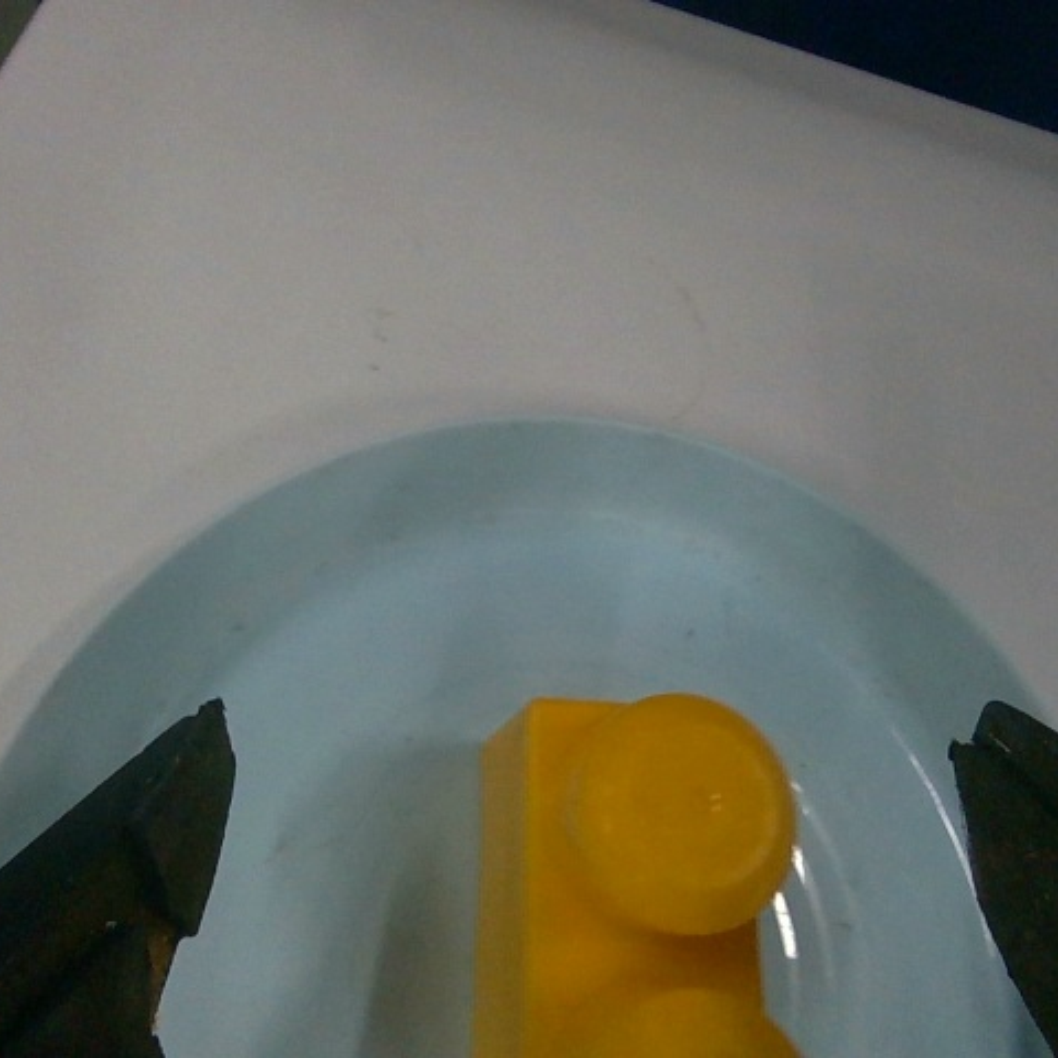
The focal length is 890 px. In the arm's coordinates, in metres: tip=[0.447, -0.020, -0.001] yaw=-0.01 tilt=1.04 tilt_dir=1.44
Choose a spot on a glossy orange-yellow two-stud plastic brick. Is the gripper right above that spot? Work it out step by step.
Glossy orange-yellow two-stud plastic brick: pixel (640, 871)
Spot straight below the gripper: (593, 748)
Gap right in the image ≈ 0.004 m
Gap up in the image ≈ -0.014 m
Image right, in the arm's axes = (cos(yaw), sin(yaw)) = (cos(-0.01), sin(-0.01)) = (1.000, -0.010)
Image up, in the arm's axes = (-sin(yaw), cos(yaw)) = (0.010, 1.000)
Move = gap right × image right + gap up × image up = 0.004 × (1.000, -0.010) + (-0.014) × (0.010, 1.000) = (0.004, -0.014) m
Goal = tip + move = (0.447, -0.020) + (0.004, -0.014) = (0.451, -0.034) m
Distance to move = √(0.004² + (-0.014)²) = 0.015 m
Lined up (within 0.02 m)? 0.015 < 0.02, so yes
